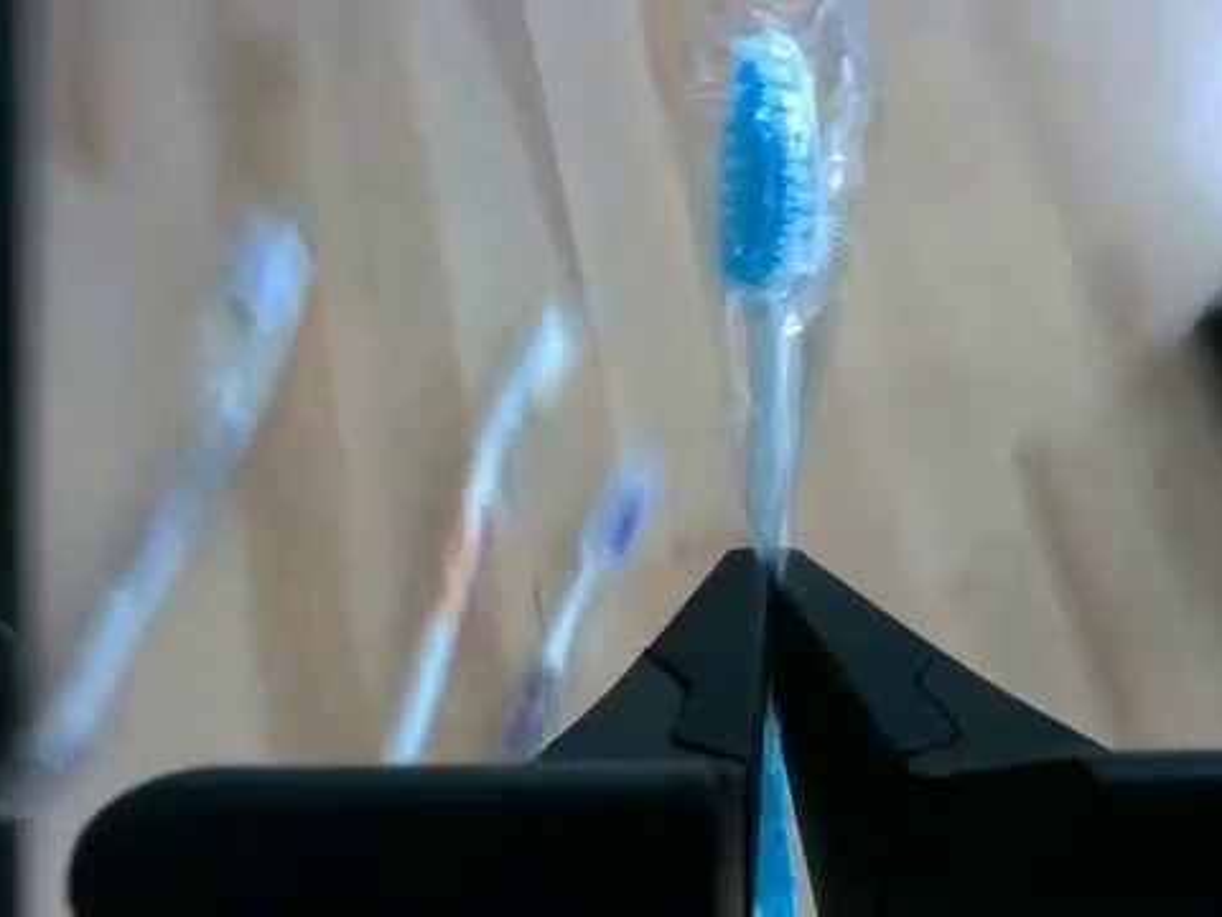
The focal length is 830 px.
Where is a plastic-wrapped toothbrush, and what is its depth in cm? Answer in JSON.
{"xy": [266, 296], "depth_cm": 28.8}
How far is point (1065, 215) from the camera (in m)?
0.319
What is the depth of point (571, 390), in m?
0.285
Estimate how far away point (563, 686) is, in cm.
25.4
